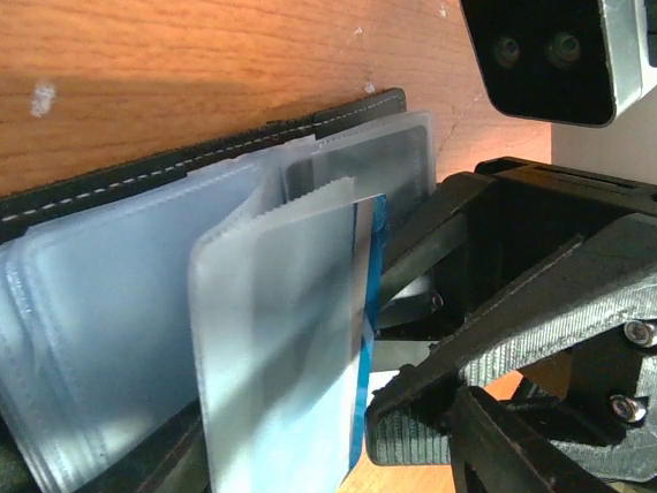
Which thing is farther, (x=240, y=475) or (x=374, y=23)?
(x=374, y=23)

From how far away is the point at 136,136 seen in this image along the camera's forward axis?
91 millimetres

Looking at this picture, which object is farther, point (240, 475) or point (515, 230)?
point (515, 230)

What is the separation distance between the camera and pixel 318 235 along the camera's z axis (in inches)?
3.51

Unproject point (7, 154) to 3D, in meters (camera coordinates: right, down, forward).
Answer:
(-0.052, -0.015, 0.074)

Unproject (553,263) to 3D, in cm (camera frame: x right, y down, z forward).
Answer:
(5.1, 0.4, 10.1)

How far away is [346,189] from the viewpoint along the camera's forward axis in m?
0.094

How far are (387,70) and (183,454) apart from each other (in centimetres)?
14.1

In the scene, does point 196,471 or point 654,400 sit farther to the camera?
point 654,400

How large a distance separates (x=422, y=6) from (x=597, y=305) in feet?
0.458

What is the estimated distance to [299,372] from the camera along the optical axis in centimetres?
9.3

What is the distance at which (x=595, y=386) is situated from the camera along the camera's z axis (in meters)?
0.109

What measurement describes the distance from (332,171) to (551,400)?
0.085m

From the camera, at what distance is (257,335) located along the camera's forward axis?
0.257ft

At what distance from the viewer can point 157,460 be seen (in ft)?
0.206

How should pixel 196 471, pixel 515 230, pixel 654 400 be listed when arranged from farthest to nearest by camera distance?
pixel 515 230
pixel 654 400
pixel 196 471

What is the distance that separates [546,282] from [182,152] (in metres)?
0.084

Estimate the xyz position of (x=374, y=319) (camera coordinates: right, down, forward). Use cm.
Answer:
(1.2, 1.9, 11.7)

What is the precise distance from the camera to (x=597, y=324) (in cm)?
9.0

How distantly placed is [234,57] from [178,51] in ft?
0.051

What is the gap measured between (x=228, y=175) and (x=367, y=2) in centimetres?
9.0

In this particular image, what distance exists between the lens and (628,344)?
0.328ft

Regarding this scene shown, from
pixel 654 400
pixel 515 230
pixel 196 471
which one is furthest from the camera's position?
pixel 515 230
